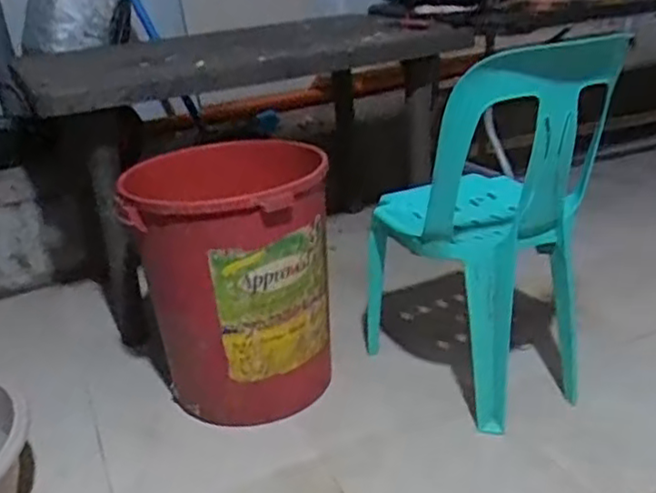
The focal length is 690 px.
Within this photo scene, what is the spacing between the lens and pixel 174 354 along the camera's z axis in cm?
152.9

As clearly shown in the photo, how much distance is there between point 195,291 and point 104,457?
0.375 m

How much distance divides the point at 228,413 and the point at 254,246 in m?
0.437

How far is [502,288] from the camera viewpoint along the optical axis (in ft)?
4.649

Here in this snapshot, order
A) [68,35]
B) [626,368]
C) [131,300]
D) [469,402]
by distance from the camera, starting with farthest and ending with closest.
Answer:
[68,35] → [131,300] → [626,368] → [469,402]

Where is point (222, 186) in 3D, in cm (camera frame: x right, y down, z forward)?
(-24.4, -13.9, 158.4)

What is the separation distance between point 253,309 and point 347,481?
15.38 inches

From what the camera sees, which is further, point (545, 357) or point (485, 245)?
point (545, 357)

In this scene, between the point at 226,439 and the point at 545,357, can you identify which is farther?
the point at 545,357

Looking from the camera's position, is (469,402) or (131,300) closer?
(469,402)

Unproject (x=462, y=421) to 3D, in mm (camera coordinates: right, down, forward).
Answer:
(292, 381, 1495)

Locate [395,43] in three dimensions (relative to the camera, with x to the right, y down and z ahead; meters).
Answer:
(0.184, -0.552, 1.865)

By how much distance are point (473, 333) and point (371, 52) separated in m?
0.925

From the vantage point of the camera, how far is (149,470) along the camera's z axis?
1362 millimetres

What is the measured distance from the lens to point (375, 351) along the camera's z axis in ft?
5.673

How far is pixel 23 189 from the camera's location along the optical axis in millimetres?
2208

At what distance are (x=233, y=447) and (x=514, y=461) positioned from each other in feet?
1.922

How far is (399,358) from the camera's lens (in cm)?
171.9

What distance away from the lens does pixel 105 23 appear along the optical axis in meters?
2.192

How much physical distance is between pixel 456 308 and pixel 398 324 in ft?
0.708

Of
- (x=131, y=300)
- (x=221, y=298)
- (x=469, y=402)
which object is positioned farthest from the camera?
(x=131, y=300)

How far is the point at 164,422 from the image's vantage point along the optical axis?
1476 mm

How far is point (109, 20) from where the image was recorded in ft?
7.218
